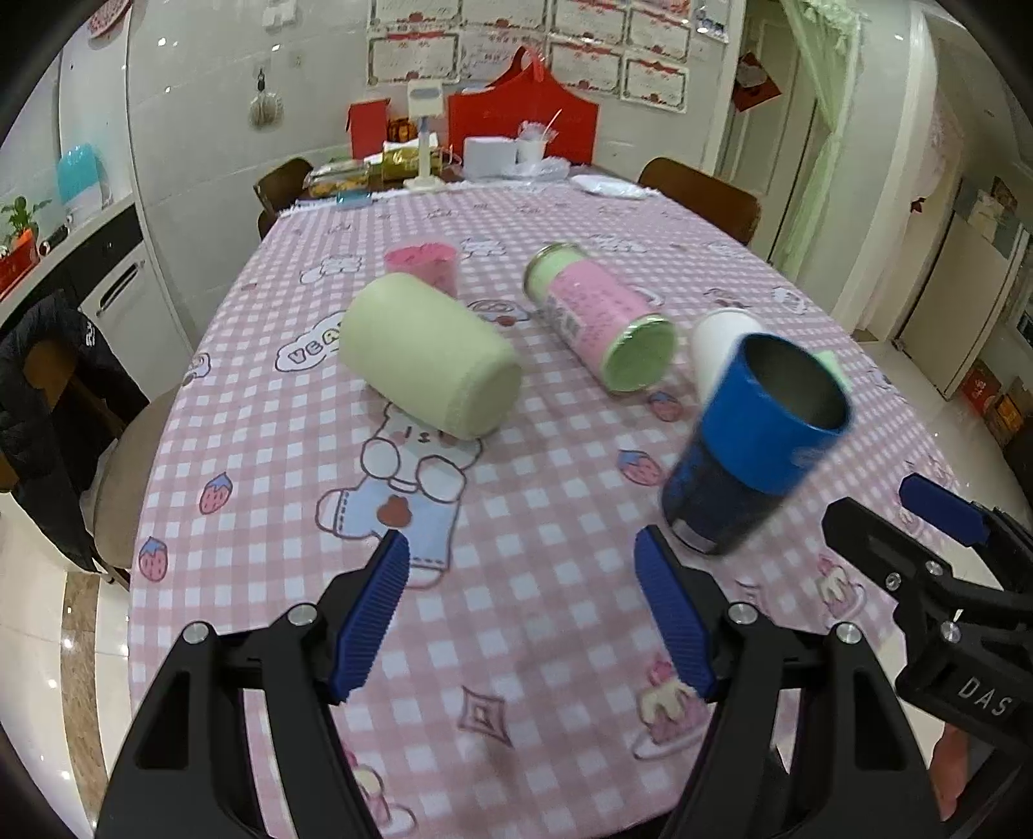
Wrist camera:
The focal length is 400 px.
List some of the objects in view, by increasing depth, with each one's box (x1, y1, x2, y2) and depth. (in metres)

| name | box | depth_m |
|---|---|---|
| blue cup | [660, 334, 851, 555] | 0.130 |
| pink and green can | [524, 243, 677, 393] | 0.251 |
| white cup | [690, 307, 769, 411] | 0.264 |
| pink cup | [384, 240, 459, 298] | 0.276 |
| brown chair | [254, 157, 313, 217] | 0.584 |
| brown chair | [639, 157, 761, 245] | 0.727 |
| white tissue box | [463, 136, 516, 179] | 0.737 |
| white cup | [516, 138, 547, 164] | 0.754 |
| red gift bag | [448, 46, 598, 164] | 0.770 |

